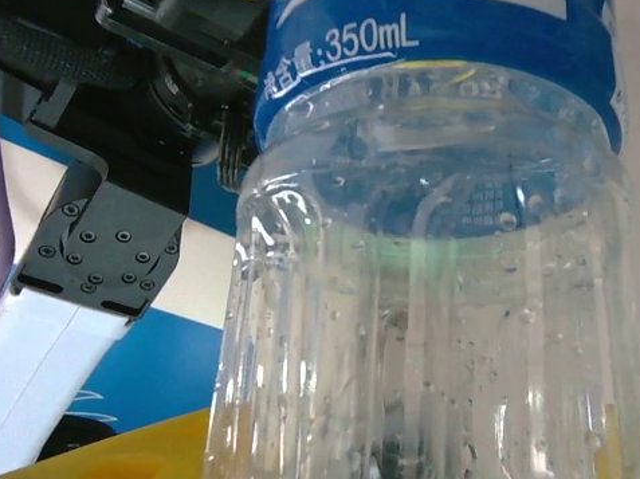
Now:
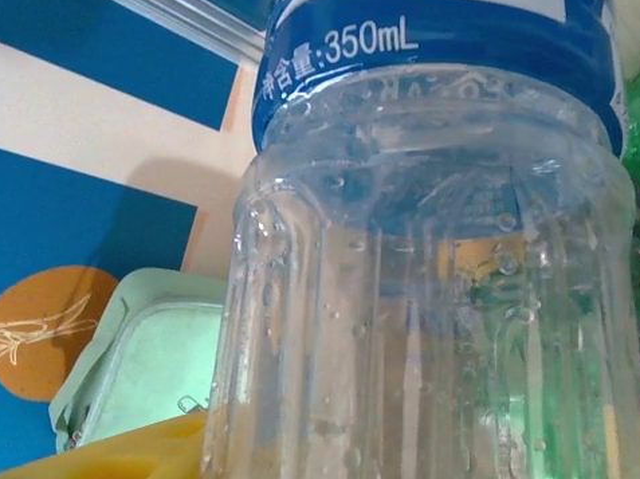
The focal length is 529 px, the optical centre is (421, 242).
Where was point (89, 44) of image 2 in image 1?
out of view
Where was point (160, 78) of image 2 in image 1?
out of view
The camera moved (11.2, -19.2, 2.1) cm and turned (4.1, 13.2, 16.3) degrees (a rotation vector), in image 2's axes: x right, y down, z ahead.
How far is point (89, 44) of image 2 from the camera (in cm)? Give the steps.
Same point in image 1: out of view, so can't triangulate
Depth ~ 60.3 cm
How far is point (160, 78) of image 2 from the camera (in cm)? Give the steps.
Same point in image 1: out of view, so can't triangulate
Depth ~ 66.1 cm
